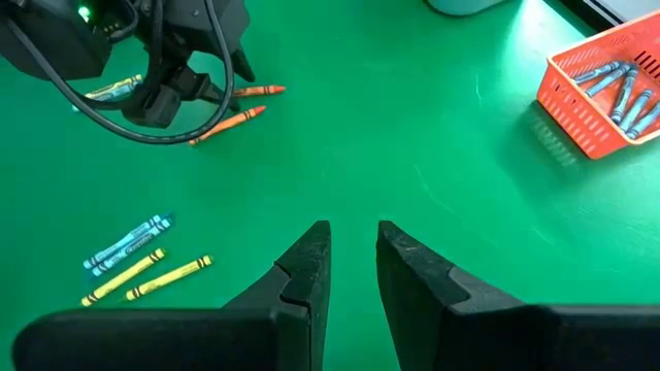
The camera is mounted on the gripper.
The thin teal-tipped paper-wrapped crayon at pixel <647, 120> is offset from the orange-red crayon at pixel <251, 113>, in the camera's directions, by 16.1 inches right, 0.5 inches down and 1.4 inches back.
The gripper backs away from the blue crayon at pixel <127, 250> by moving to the right.
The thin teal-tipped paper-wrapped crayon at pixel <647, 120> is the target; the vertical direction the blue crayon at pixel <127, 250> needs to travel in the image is up.
